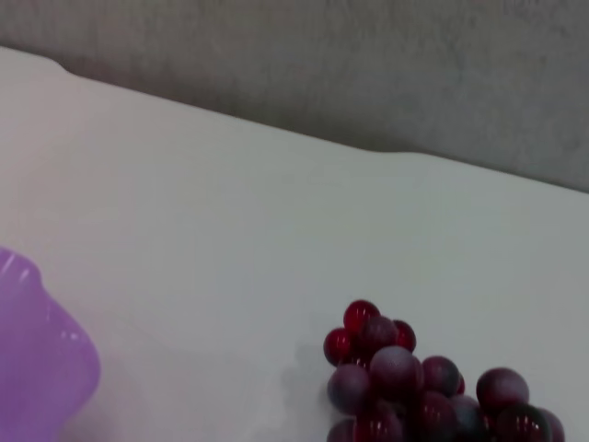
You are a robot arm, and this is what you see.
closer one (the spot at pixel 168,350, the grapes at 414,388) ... The grapes at 414,388.
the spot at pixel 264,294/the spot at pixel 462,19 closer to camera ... The spot at pixel 264,294.
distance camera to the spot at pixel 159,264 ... 13.5 inches.
